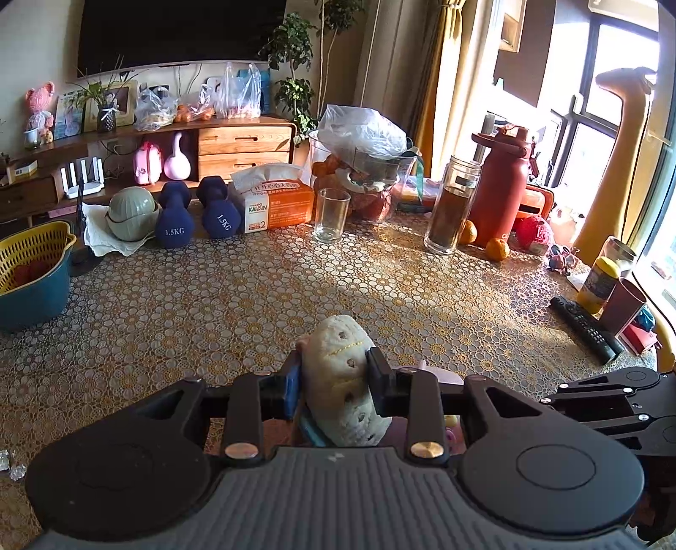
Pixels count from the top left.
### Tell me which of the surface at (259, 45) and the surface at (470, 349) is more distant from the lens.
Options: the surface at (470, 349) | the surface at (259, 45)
the surface at (259, 45)

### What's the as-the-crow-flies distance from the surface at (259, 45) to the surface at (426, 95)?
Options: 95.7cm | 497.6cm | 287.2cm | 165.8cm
95.7cm

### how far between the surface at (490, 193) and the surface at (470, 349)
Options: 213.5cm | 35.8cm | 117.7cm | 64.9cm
35.8cm

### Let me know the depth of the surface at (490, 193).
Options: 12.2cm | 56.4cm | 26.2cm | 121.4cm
56.4cm

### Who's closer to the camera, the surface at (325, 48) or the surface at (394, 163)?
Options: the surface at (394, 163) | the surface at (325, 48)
the surface at (394, 163)

